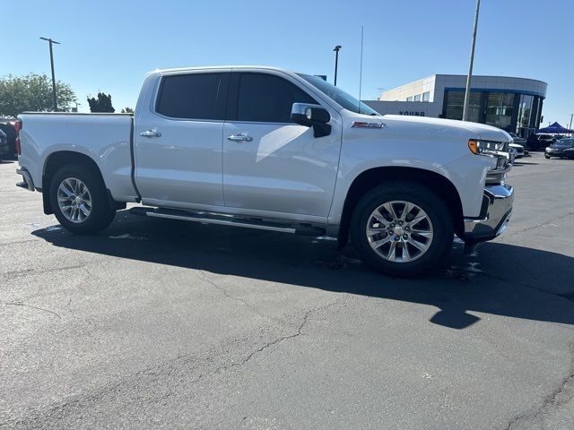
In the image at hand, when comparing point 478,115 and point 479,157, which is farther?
point 478,115

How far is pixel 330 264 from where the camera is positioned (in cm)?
519

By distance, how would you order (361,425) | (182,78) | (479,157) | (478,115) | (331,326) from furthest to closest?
(478,115)
(182,78)
(479,157)
(331,326)
(361,425)

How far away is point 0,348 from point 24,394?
709mm

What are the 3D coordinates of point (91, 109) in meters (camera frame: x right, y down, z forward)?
(-6.01, -3.25, 14.13)

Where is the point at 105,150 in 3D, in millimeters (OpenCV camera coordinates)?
(-2301, -813, 5812)

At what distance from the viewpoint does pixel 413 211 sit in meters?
4.64

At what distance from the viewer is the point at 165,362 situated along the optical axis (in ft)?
9.82

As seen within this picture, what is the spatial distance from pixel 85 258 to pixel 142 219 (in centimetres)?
226

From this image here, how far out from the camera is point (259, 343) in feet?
10.7

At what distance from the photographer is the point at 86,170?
605 cm

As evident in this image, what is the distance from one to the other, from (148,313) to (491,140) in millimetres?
3478

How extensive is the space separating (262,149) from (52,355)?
286cm

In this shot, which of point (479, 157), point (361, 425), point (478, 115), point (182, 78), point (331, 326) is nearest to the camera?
point (361, 425)

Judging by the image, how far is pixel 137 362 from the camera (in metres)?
2.99

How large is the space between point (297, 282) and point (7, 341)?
2.48m

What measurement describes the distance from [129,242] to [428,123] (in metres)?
3.96

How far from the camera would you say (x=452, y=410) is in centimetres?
255

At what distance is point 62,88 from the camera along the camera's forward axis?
61719 mm

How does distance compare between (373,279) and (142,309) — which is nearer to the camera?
(142,309)

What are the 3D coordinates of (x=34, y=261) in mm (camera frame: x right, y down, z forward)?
(-2801, 512, 5090)

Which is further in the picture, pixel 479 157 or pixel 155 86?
pixel 155 86

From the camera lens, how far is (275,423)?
2414mm
